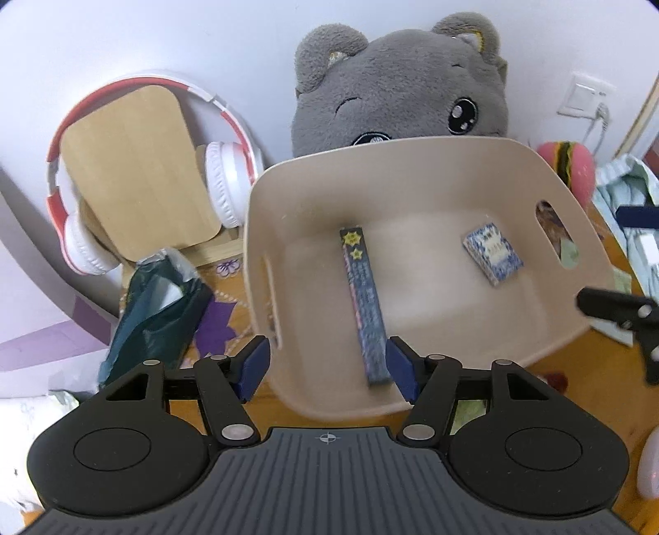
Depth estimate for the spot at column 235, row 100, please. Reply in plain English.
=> The photo places the spot at column 235, row 100 at a depth of 29.8 cm.
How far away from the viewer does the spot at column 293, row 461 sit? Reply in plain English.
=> The photo places the spot at column 293, row 461 at a depth of 5.3 cm.
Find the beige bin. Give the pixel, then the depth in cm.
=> column 412, row 165, 29.0 cm
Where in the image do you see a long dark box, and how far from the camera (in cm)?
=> column 365, row 305, 30.5 cm
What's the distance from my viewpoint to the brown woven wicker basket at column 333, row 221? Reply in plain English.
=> The camera can't see the brown woven wicker basket from here.
